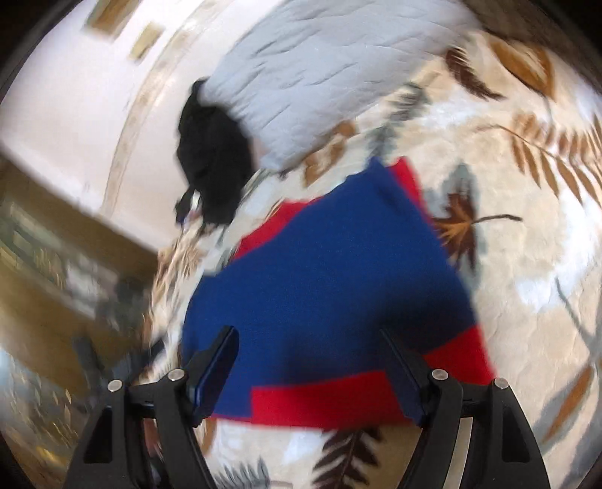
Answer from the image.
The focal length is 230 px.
Question: the depth at the pillow at <320, 71>?
Answer: Approx. 11.4 inches

Question: Find the black clothing. Give the pixel, then the depth in inches.
Answer: <211, 165>, 21.2 inches

Question: Depth reading at pixel <331, 272>?
Answer: Approx. 7.8 inches

